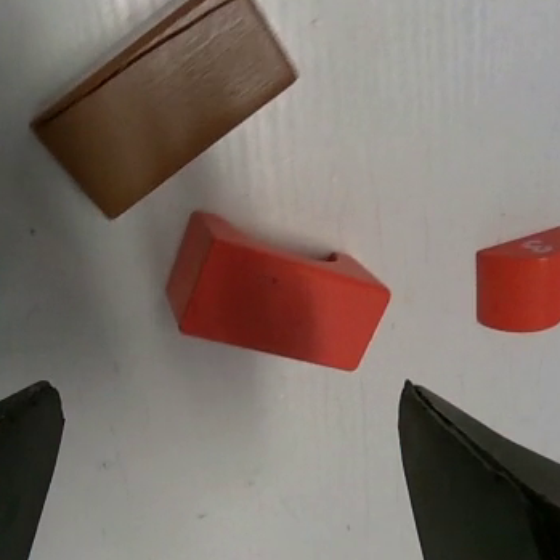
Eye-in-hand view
Compared with the right side of the image, does the left side show less or more of the brown bar? Return JSON.
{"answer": "more"}
To widen the gap between the red block @ (246, 292) and the brown bar by moving only the brown bar, should it be shoved right or left in the image? Return JSON.
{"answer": "left"}
If the picture loses rows of pixels from its bottom, does the brown bar outlast the red block @ (246, 292)? Return JSON.
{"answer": "yes"}
